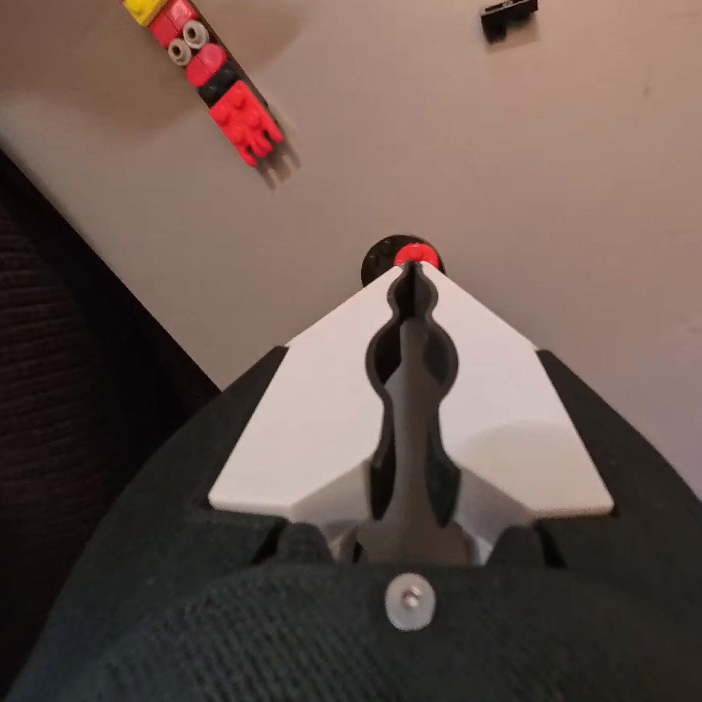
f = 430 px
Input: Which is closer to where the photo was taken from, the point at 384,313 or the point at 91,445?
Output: The point at 384,313.
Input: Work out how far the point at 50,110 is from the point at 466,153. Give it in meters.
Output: 0.160m.
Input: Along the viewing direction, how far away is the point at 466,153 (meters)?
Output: 0.134m.
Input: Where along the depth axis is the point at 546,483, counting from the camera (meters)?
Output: 0.066m.
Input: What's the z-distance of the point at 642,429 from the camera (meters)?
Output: 0.158m.
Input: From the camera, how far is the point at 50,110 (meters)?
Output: 0.175m.
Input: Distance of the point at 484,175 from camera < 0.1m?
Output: No.
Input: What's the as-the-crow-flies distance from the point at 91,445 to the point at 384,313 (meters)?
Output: 0.145m.
